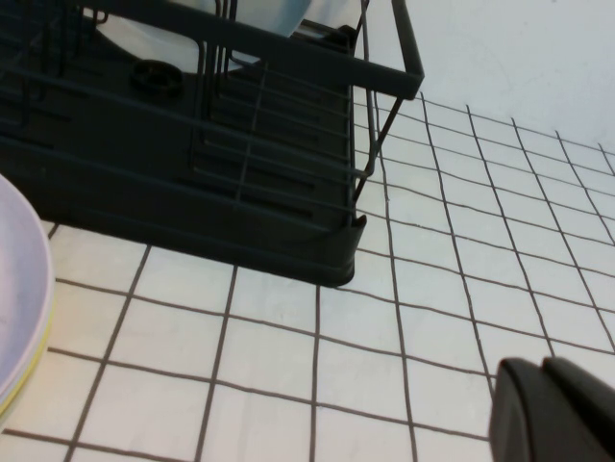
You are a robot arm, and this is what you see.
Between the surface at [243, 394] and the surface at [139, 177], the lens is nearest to the surface at [243, 394].
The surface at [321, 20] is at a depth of 55.2 cm.
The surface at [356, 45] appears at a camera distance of 54.2 cm.
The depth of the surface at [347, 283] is 33.1 cm.
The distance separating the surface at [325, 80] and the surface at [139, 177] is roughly 12.3 cm.
